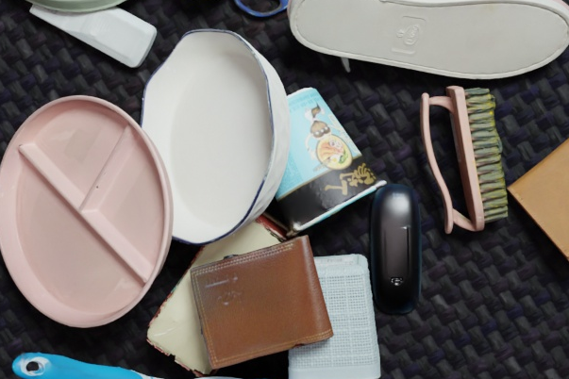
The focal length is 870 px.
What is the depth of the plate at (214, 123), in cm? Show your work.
Edges: (209, 29), (209, 243)
Real size across the line of sight ≈ 20.5 cm
Size in the image = 243 - 29 = 214 px
Distance = focal length · real size / size in the image = 870 · 20.5 / 214 = 83.3 cm
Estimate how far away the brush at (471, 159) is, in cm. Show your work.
Edges: (453, 85), (474, 231)
Real size across the line of sight ≈ 14.6 cm
Size in the image = √((474 - 453)² + (231 - 85)²) = 148 px
Distance = focal length · real size / size in the image = 870 · 14.6 / 148 = 85.8 cm
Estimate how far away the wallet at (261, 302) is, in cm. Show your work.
Edges: (198, 318), (321, 286)
Real size across the line of sight ≈ 12.0 cm
Size in the image = √((321 - 198)² + (318 - 286)²) = 127 px
Distance = focal length · real size / size in the image = 870 · 12.0 / 127 = 82.2 cm
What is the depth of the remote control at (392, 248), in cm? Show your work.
Edges: (396, 183), (395, 314)
Real size across the line of sight ≈ 13.4 cm
Size in the image = √((396 - 395)² + (314 - 183)²) = 131 px
Distance = focal length · real size / size in the image = 870 · 13.4 / 131 = 89.0 cm
